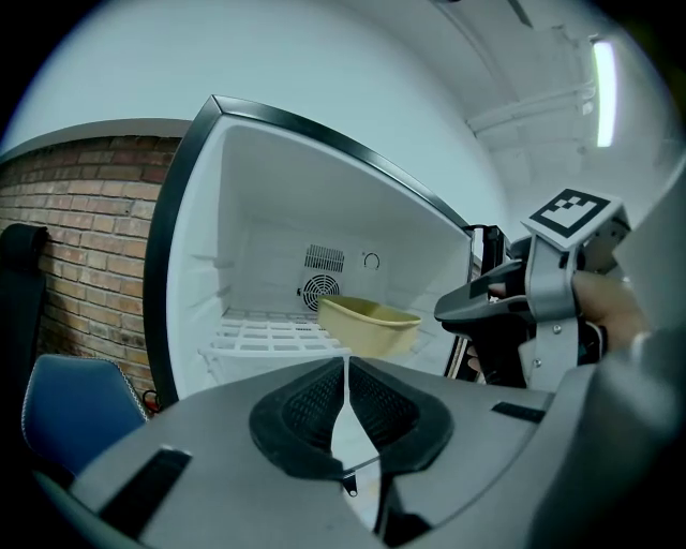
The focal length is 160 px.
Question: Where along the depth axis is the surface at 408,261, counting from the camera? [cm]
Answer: 37.0cm or so.

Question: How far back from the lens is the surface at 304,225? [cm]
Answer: Looks like 32.0cm.

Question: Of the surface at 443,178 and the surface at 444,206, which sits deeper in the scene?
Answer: It's the surface at 443,178.

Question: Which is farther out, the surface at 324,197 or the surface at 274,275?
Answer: The surface at 274,275 is further.

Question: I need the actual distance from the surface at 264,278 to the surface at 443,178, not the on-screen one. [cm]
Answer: I'd say 100.3cm.

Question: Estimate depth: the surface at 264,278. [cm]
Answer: Around 29.8cm.

